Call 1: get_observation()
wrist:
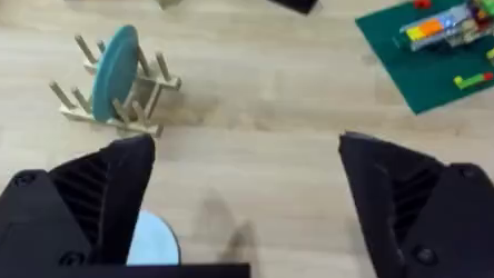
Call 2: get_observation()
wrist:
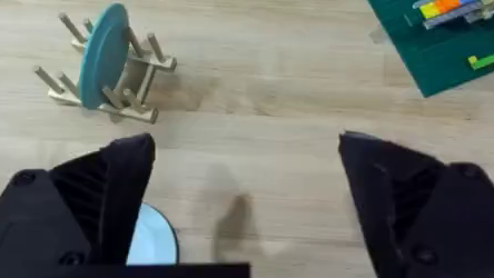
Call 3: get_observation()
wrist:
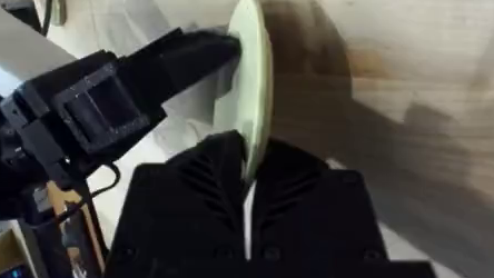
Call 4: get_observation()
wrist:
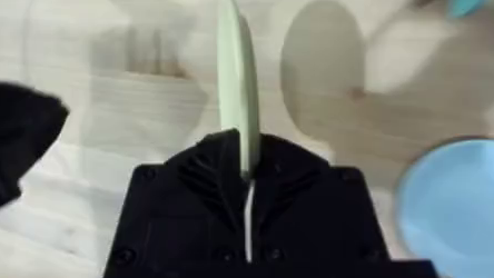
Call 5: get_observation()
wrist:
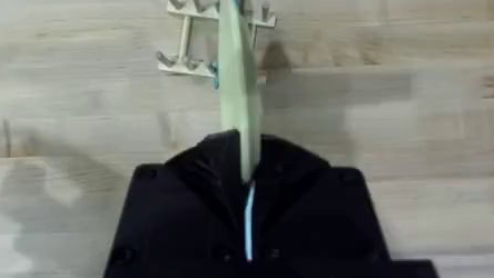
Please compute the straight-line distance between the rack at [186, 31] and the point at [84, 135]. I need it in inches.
7
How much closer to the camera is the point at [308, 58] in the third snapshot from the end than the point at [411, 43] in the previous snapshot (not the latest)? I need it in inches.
4
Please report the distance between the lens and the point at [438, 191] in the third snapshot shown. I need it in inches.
7
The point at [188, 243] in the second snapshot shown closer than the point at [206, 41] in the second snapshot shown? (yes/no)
yes
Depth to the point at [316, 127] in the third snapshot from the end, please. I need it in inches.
9
